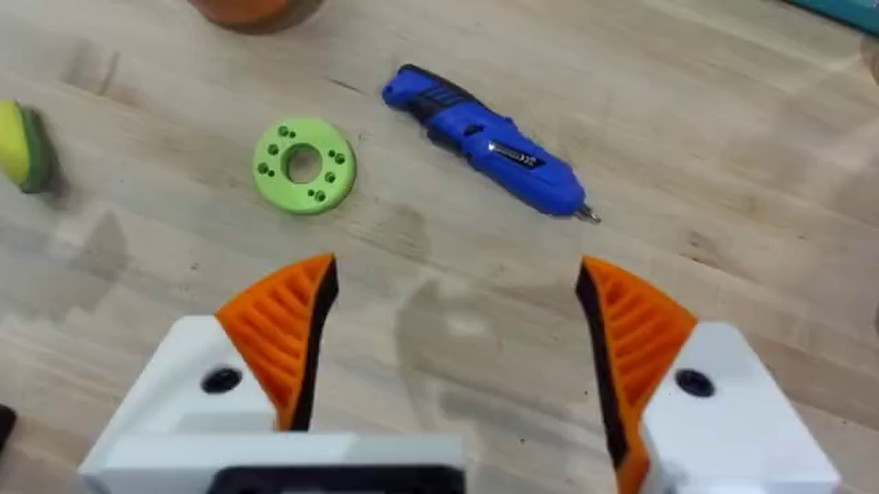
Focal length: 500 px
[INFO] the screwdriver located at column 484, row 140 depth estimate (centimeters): 43.2
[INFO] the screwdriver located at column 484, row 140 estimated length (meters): 0.220
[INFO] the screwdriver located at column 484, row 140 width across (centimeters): 5.2
